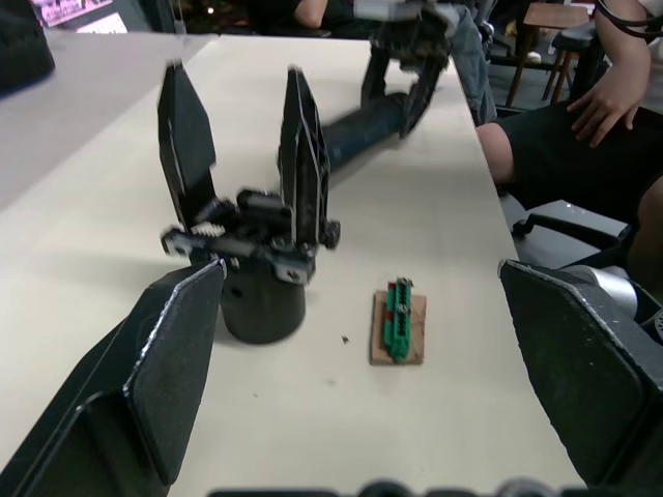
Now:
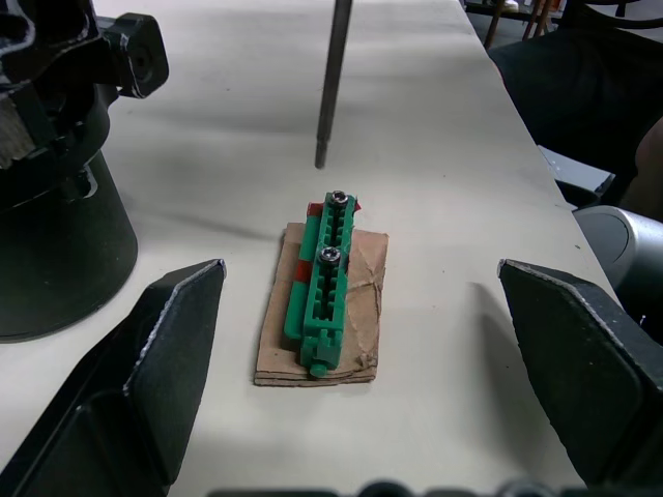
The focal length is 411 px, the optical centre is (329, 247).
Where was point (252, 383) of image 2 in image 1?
[369, 364]
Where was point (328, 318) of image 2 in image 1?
[404, 335]
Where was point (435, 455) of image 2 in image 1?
[449, 393]
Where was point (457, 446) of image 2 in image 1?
[458, 390]
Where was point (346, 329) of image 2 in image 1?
[411, 341]
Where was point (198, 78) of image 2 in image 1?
hidden
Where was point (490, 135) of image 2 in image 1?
[486, 234]
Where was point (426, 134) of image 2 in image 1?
[447, 234]
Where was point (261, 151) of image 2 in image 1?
[356, 247]
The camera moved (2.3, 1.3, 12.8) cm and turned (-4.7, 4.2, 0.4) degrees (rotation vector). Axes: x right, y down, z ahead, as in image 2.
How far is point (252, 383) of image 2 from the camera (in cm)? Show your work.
In image 1: (369, 364)
Lens distortion: small
With the camera's turn undone = (369, 364) rotated by (4.7, -4.2, -0.4) degrees = (339, 328)
Shift in x = 339 − 252 = 87 px
Pixels from centre = 339 − 329 = 10 px
Depth = (focal length × move right − pixels from centre × move ahead) ÷ shift = (411 × 2.3 − 10 × 12.8) ÷ 87 = (945.3 − 128) ÷ 87 = 817.3 ÷ 87 = 9.4 cm
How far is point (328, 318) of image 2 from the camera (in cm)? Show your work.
In image 1: (404, 335)
Lens distortion: small
With the camera's turn undone = (404, 335) rotated by (4.7, -4.2, -0.4) degrees = (373, 299)
Shift in x = 373 − 328 = 45 px
Pixels from centre = 373 − 329 = 44 px
Depth = (focal length × move right − pixels from centre × move ahead) ÷ shift = (411 × 2.3 − 44 × 12.8) ÷ 45 = (945.3 − 563.2) ÷ 45 = 382.1 ÷ 45 = 8.5 cm
